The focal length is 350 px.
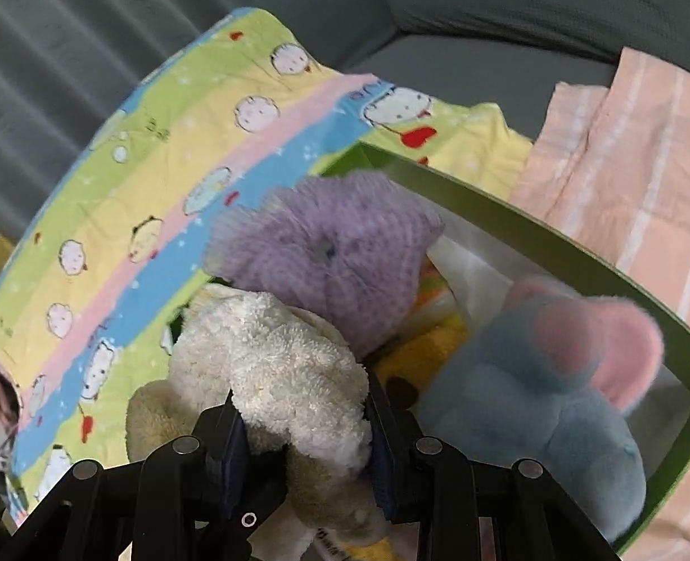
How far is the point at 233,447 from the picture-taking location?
0.08 metres

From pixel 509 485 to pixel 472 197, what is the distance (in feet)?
0.48

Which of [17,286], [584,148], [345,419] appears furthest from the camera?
[17,286]

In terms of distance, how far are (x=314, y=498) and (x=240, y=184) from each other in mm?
438

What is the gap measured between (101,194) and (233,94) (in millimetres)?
310

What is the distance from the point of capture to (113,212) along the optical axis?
536mm

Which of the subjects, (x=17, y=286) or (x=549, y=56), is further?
(x=17, y=286)

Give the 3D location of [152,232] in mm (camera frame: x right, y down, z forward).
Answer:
(-335, -88, 539)

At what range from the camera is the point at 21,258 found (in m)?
0.49

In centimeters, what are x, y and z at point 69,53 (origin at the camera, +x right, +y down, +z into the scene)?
(-74.4, -65.9, 58.3)

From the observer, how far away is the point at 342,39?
1.919 feet

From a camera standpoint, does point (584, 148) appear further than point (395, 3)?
No

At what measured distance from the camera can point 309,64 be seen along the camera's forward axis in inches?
21.88

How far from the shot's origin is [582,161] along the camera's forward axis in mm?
227

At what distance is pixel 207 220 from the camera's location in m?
0.45

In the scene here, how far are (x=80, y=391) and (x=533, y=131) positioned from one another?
0.69m

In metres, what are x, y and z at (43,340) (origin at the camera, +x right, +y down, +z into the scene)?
(-0.641, 0.126, 0.529)

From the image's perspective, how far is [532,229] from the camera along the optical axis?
148mm

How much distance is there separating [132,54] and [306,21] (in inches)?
22.51

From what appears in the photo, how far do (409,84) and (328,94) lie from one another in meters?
0.14

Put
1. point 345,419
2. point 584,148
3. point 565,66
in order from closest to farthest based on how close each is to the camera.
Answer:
point 345,419 → point 584,148 → point 565,66

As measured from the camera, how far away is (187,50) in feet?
1.68

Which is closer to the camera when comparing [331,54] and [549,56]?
[549,56]
